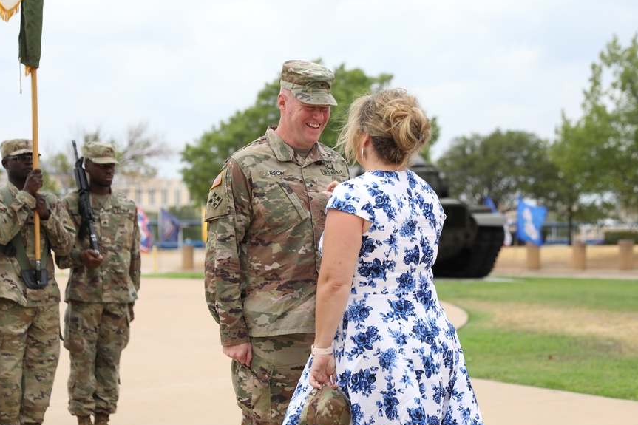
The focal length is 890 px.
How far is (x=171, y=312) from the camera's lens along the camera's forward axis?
536 inches

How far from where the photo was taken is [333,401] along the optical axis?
3.07 metres

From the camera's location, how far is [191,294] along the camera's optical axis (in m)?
16.8

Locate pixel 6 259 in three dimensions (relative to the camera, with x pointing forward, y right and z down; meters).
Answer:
(5.30, -1.85, 0.28)

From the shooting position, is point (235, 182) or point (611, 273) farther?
point (611, 273)

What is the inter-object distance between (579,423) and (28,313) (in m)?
3.66

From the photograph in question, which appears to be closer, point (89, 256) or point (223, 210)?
point (223, 210)

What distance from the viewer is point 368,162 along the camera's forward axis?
332 centimetres

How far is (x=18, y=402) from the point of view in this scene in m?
5.19

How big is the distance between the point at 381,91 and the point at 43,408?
3.14 meters

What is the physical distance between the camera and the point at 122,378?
8033mm

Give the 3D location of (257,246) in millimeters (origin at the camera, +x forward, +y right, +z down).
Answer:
(3801, -262, 145)

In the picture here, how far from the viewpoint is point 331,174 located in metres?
3.99

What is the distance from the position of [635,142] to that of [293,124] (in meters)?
28.8

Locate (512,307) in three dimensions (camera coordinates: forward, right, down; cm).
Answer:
(1408, 308, 151)

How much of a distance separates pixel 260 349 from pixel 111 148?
2.66 metres

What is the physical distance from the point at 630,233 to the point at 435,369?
49.0 meters

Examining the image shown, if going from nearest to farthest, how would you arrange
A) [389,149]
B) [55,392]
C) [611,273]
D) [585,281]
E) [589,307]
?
[389,149]
[55,392]
[589,307]
[585,281]
[611,273]

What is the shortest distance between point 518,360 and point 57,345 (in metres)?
5.04

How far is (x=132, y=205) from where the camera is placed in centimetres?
605

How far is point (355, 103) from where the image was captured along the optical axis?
3.38m

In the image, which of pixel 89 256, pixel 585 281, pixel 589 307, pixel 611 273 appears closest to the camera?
pixel 89 256

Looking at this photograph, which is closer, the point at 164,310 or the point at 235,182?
the point at 235,182
